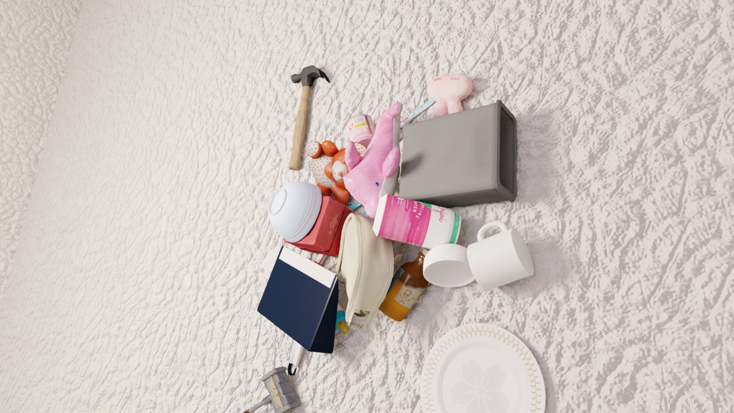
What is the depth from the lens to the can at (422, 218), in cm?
106.5
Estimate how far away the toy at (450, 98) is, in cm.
118.4
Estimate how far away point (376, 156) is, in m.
1.09
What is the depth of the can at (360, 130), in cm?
129.0
